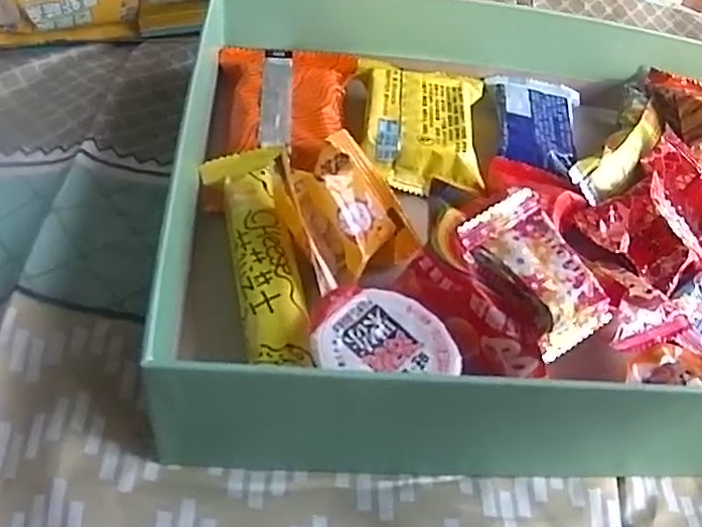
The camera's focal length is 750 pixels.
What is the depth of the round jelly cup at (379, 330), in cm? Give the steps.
Real span ≈ 4.8 cm
Edges: (313, 325), (452, 337)
Apparent span = sqrt((452 - 313)^2 + (337 - 325)^2) = 140 px
Distance from the camera = focal length * real span / apparent span = 750 * 4.8 / 140 = 25.7 cm
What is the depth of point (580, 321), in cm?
24.0
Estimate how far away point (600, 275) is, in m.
0.28
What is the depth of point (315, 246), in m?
0.27
